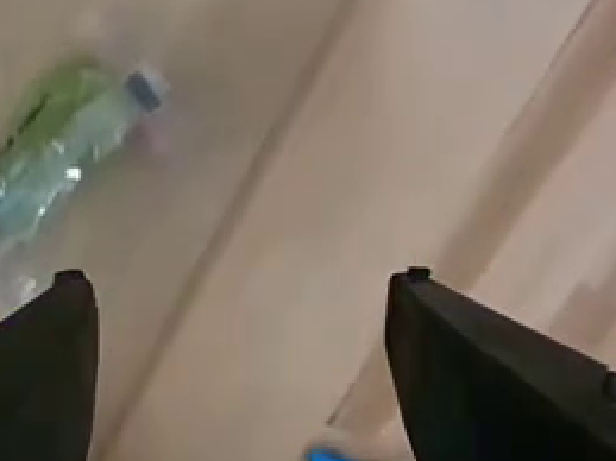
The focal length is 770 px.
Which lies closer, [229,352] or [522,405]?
[522,405]

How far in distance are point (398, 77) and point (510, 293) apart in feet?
0.24

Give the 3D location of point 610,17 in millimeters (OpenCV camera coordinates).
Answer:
(73, -53, 200)

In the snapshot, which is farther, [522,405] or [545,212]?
[545,212]

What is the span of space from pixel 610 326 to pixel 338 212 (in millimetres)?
93

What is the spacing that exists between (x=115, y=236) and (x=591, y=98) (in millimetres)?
126

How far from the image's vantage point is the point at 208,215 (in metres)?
0.20

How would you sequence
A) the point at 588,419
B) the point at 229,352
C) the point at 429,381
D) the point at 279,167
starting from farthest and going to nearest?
the point at 229,352 > the point at 279,167 > the point at 429,381 > the point at 588,419

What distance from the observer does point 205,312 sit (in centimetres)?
20.9

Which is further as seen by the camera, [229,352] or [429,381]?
[229,352]

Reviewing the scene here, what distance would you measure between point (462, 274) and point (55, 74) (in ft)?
0.40

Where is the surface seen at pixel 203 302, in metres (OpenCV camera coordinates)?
(-0.029, 0.019, 0.208)

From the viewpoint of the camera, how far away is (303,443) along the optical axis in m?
0.24

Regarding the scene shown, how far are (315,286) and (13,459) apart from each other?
150mm

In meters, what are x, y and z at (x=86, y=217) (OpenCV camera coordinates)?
(-0.056, -0.003, 0.189)

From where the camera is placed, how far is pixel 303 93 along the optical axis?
189 millimetres

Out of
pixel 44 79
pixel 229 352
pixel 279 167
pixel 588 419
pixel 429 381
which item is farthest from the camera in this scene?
pixel 229 352

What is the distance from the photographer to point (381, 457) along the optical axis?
246 mm

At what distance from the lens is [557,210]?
0.22 m

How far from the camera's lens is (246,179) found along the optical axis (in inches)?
7.67

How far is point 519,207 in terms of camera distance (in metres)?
0.22

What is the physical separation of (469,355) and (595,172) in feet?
0.48

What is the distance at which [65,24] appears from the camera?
0.17 m
